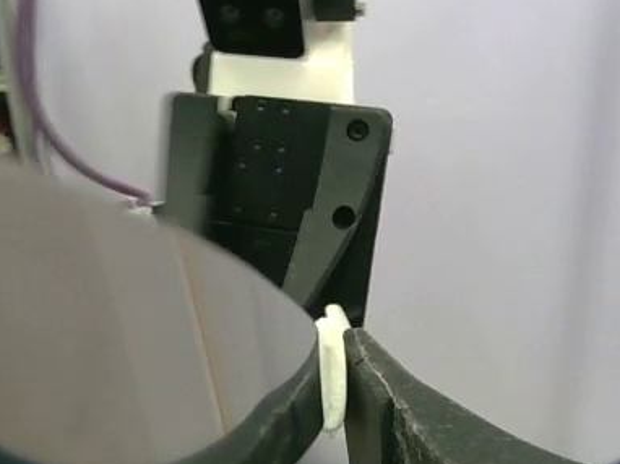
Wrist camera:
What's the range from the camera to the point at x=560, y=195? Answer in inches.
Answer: 27.7 in
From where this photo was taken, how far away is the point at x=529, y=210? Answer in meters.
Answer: 0.714 m
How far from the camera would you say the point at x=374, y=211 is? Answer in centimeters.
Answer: 23.8 cm
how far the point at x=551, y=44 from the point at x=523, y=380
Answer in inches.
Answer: 15.4 in
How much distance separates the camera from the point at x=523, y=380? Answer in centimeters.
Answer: 78.7 cm
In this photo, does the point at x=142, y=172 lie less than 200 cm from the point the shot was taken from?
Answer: Yes
